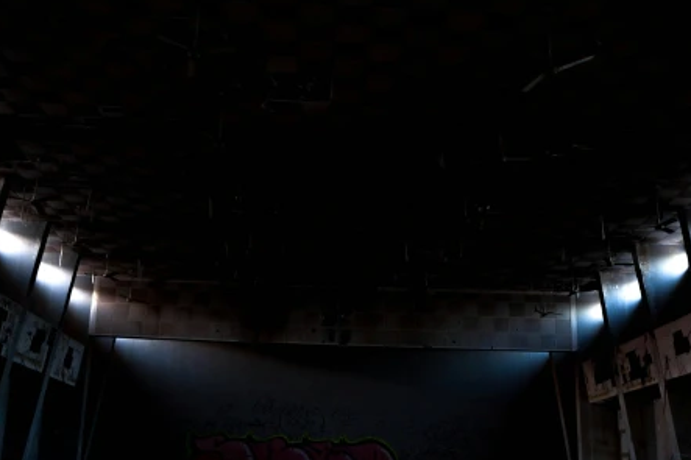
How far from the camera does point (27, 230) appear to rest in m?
20.9

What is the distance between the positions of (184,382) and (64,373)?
462 cm

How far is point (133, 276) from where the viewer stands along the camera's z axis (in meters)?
26.1

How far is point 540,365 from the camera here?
28.5 metres

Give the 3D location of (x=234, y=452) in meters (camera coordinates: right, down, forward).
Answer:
(-3.96, 8.00, 27.71)

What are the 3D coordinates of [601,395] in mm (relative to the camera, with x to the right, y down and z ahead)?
(8352, 5397, 24949)

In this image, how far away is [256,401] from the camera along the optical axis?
2820cm

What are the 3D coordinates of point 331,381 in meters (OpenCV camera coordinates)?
(-0.51, 5.58, 28.41)

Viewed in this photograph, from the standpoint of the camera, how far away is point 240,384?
28.3 metres

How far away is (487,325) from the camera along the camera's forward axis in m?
26.8

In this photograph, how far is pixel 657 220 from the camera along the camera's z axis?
1903 cm

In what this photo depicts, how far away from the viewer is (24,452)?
76.0 feet

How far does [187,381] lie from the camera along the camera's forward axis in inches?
1119
